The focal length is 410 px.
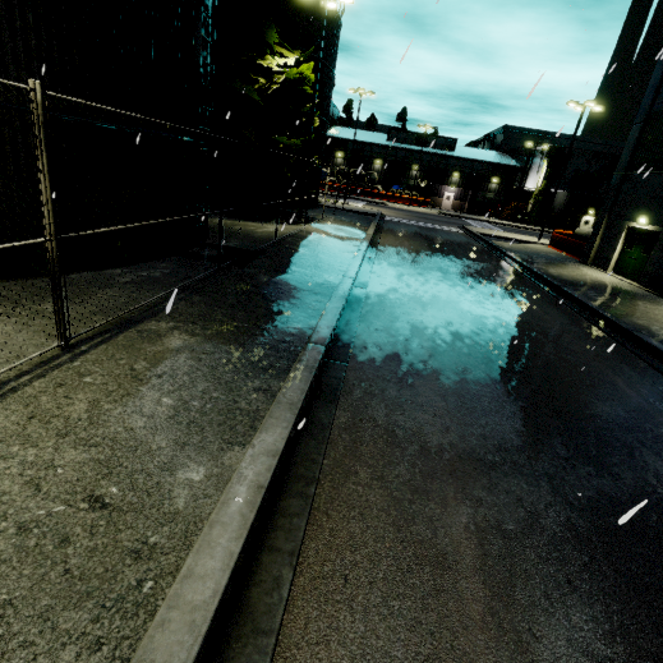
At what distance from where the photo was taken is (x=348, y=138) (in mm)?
63540

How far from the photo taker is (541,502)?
4.30m

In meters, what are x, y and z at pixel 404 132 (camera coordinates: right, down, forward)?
(11.47, -31.25, 64.97)

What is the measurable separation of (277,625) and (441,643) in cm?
115

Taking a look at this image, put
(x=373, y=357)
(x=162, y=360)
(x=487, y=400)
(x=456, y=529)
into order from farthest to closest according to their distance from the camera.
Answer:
(x=373, y=357) → (x=487, y=400) → (x=162, y=360) → (x=456, y=529)

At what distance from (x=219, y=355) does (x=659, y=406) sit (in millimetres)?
7585

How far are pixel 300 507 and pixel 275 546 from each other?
46 centimetres

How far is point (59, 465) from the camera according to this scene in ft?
12.4

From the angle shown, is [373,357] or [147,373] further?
[373,357]

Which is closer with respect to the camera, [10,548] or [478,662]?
[478,662]

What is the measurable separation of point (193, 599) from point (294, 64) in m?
24.5

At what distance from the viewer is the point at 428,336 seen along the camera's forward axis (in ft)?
28.4

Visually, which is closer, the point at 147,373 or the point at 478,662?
the point at 478,662

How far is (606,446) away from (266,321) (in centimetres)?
609

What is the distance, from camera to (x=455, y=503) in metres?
4.09

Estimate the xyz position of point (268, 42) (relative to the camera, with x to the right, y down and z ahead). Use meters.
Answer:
(-3.06, -14.10, 20.37)

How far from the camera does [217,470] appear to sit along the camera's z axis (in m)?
4.27

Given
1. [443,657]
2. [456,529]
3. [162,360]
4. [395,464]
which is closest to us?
[443,657]

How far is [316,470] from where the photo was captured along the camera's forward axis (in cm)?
414

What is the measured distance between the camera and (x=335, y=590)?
3033 mm

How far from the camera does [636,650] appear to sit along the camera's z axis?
2944 millimetres

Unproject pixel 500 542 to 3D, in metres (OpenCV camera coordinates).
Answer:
(1.55, 1.94, 3.71)

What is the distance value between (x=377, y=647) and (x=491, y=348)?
22.5 ft
